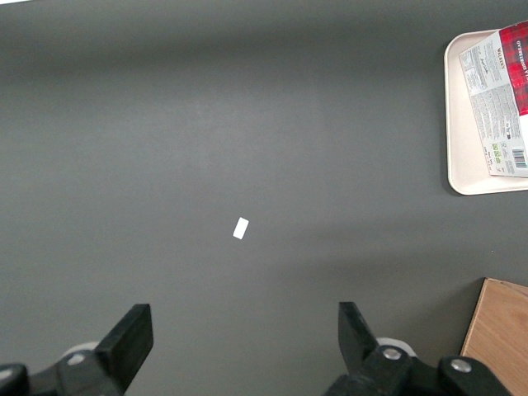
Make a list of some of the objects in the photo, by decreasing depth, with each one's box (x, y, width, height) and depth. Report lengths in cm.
small white paper piece: [233, 218, 15, 21]; 56.9 cm
white tray: [445, 31, 83, 164]; 54.1 cm
wooden block: [461, 279, 67, 117]; 51.4 cm
red and white box: [460, 21, 68, 156]; 46.0 cm

